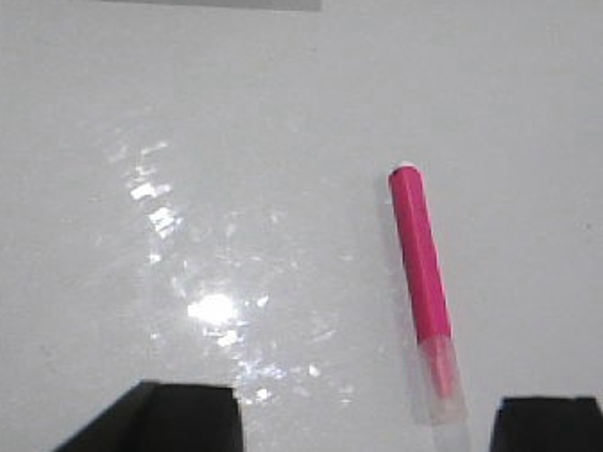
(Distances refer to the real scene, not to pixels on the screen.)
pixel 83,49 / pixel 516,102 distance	23.6cm
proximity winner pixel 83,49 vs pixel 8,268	pixel 8,268
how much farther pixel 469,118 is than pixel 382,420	9.3cm
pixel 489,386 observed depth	37.1cm
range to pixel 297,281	40.4cm
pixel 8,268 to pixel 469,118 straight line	23.8cm
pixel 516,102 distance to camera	46.3cm
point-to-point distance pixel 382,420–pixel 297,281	7.8cm
